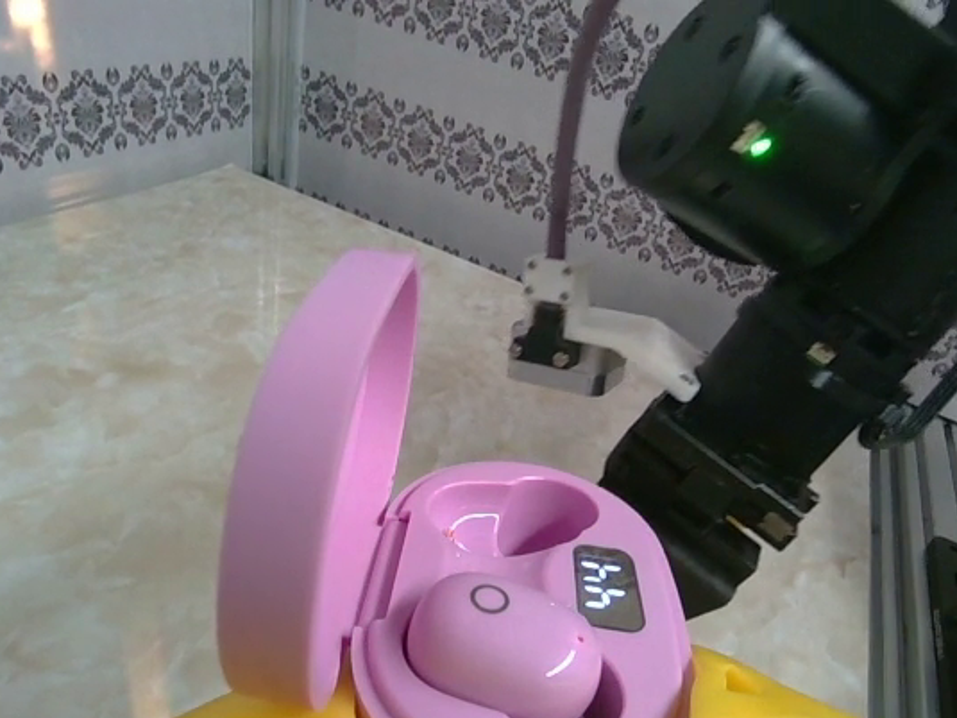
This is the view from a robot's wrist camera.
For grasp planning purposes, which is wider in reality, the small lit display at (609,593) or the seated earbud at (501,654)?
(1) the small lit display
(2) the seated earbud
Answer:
(2) the seated earbud
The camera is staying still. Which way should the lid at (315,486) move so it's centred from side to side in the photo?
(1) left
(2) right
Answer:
(2) right
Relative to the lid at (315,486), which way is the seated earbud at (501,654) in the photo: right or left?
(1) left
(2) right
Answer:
(2) right
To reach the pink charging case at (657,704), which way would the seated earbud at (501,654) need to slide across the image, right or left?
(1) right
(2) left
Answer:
(1) right
